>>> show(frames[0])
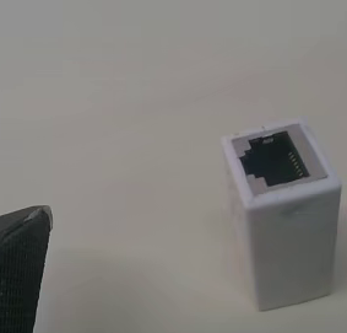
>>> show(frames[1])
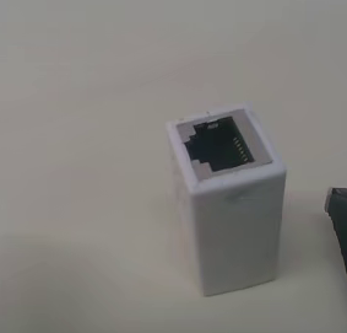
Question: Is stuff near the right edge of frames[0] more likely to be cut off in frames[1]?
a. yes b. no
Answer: b. no

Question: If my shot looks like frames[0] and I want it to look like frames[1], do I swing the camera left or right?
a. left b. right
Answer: b. right

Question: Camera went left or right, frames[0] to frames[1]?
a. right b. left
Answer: a. right

